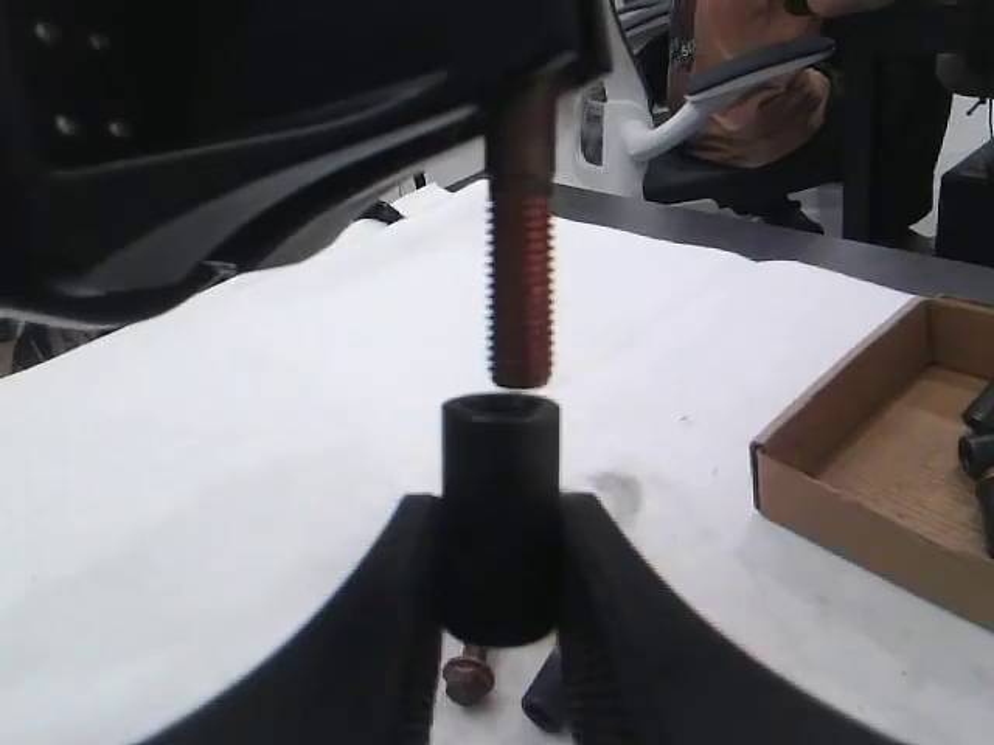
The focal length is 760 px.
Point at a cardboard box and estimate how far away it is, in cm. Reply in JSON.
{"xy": [854, 466], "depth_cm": 37.0}
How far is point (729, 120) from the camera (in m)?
1.468
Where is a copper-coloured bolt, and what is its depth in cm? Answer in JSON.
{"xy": [522, 128], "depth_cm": 9.8}
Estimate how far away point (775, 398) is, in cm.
42.9
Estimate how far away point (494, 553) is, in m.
0.104
